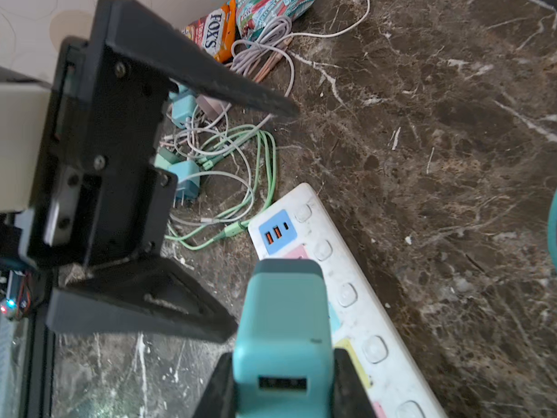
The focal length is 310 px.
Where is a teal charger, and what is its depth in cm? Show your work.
Position in the image: (282, 356)
Edges: (232, 363), (333, 363)
Size in pixels = 333 - 232 = 101 px
True size ≈ 2.5 cm
Distance from the camera = focal length · true size / size in pixels = 310 · 2.5 / 101 = 7.7 cm
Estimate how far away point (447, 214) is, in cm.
26.8
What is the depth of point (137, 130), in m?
0.16
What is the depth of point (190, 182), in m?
0.41
